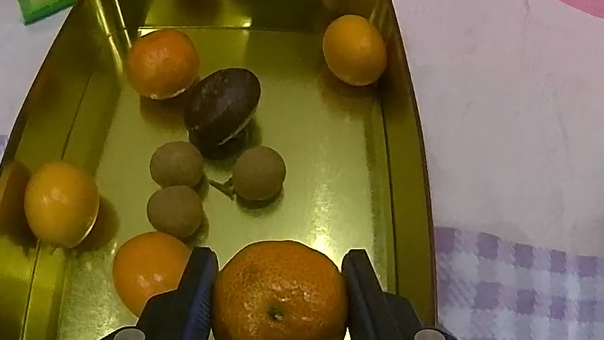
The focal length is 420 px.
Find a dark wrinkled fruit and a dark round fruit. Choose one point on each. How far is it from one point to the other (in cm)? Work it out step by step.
Dark wrinkled fruit: pixel (221, 103), depth ≈ 19.1 cm
Dark round fruit: pixel (175, 161), depth ≈ 18.6 cm
Gap in the image plane ≈ 3.3 cm
Depth gap = 19.1 − 18.6 = 0.5 cm
Total distance = √(gap in the image plane² + depth gap²) = √(3.3² + 0.5²) = 3.3 cm
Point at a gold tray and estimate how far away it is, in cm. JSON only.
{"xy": [356, 189], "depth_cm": 20.2}
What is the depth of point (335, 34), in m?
0.217
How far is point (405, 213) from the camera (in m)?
0.176
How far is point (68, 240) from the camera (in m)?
0.165
